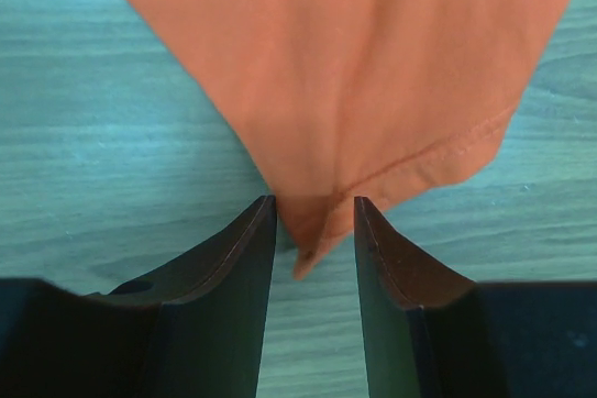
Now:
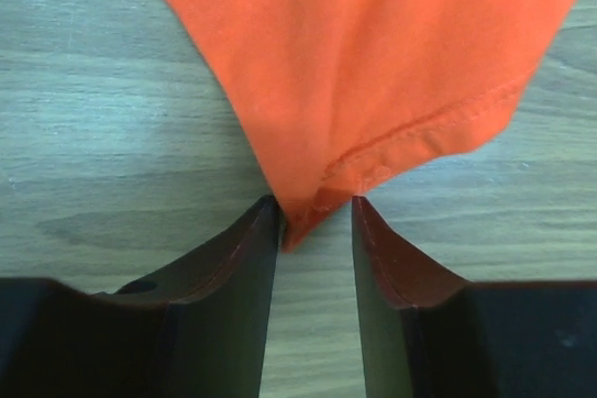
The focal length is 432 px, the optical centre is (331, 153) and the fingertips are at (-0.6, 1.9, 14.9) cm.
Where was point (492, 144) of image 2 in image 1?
[487, 172]
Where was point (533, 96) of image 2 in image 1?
[526, 124]
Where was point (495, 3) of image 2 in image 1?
[476, 43]
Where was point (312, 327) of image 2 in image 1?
[336, 347]
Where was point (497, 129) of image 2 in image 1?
[484, 162]
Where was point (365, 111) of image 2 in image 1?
[363, 149]
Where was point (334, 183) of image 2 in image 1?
[338, 213]
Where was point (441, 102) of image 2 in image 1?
[430, 140]
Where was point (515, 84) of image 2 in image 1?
[497, 120]
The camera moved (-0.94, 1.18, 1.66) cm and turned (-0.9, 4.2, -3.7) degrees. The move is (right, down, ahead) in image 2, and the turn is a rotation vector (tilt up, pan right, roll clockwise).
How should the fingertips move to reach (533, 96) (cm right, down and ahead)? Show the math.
In image 1: (526, 124)
Lens distortion: small
With the camera's turn undone = (526, 124) rotated by (0.9, -4.2, 3.7) degrees = (491, 129)
Disparity in x = 491 − 533 = -42 px
Pixels from centre = 491 − 331 = 160 px
Depth = (focal length × move right − pixels from centre × move ahead) / disparity = (432 × (-0.94) − 160 × 1.66) / (-42) = (-406.08 − 265.6) / (-42) = -671.68 / (-42) = 16.0 cm
Right of the camera = (x − centre x) × depth / focal length = (533 − 331) × 16.0 / 432 = 7.5 cm
Down from the camera = (y − centre y) × depth / focal length = (96 − 153) × 16.0 / 432 = -2.1 cm
From the fingertips = (right, down, depth) − fingertips = (7.5, -2.1, 16.0) − (-0.6, 1.9, 14.9) = (8.1, -4.0, 1.1) cm
Between the fingers? no
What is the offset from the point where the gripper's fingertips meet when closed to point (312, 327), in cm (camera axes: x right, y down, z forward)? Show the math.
In image 1: (336, 347)
Lens distortion: small
With the camera's turn undone = (336, 347) rotated by (0.9, -4.2, 3.7) degrees = (292, 338)
Disparity in x = 292 − 312 = -20 px
Pixels from centre = 292 − 331 = -39 px
Depth = (focal length × move right − pixels from centre × move ahead) / disparity = (432 × (-0.94) − (-39) × 1.66) / (-20) = (-406.08 − (-64.74)) / (-20) = -341.34 / (-20) = 17.1 cm
Right of the camera = (x − centre x) × depth / focal length = (312 − 331) × 17.1 / 432 = -0.8 cm
Down from the camera = (y − centre y) × depth / focal length = (327 − 153) × 17.1 / 432 = 6.9 cm
From the fingertips = (right, down, depth) − fingertips = (-0.8, 6.9, 17.1) − (-0.6, 1.9, 14.9) = (-0.2, 5.0, 2.2) cm
Between the fingers? no
